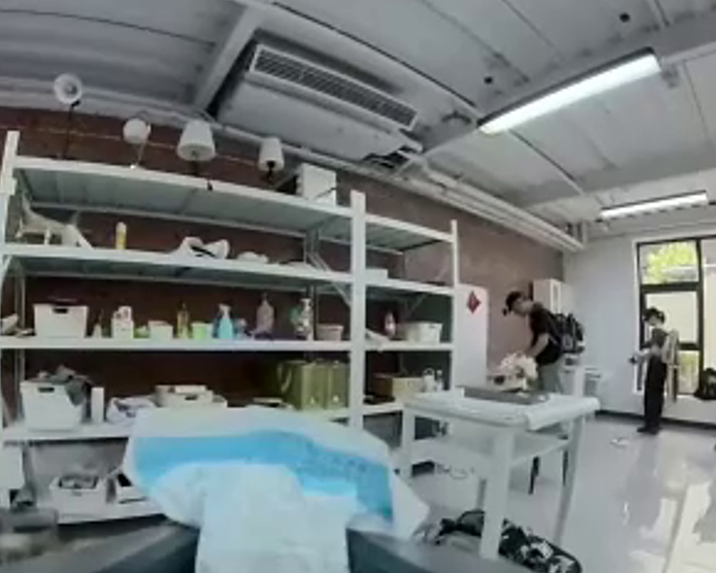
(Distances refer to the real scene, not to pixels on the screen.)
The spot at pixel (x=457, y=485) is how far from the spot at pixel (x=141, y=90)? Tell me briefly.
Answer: ~371 centimetres
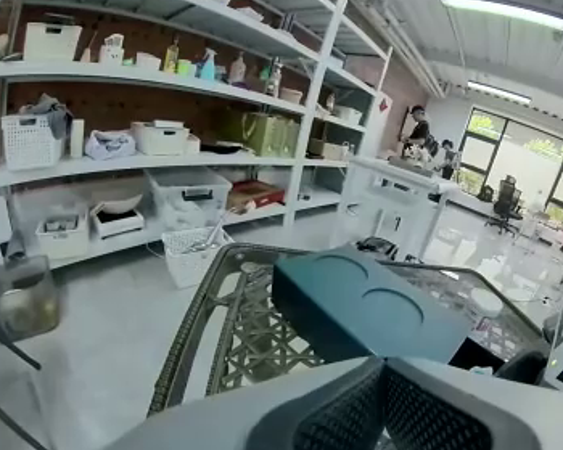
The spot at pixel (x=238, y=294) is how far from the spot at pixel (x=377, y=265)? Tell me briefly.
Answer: ~22 centimetres
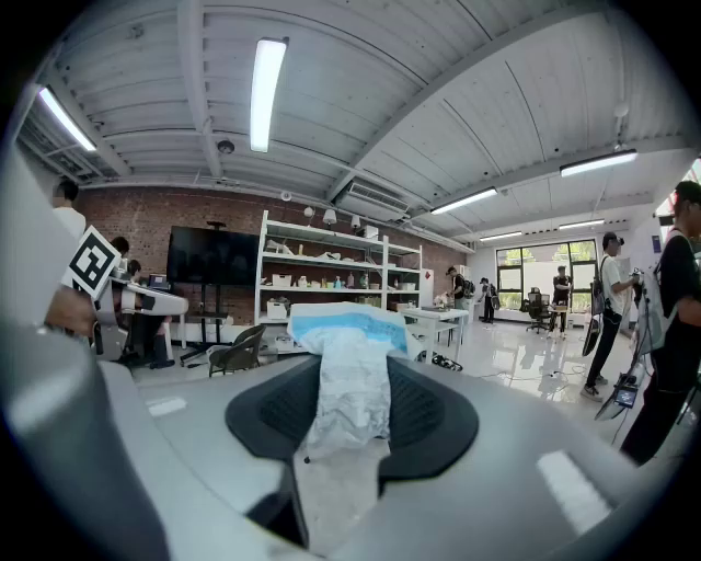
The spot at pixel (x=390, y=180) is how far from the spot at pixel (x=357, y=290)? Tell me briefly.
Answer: ~193 centimetres
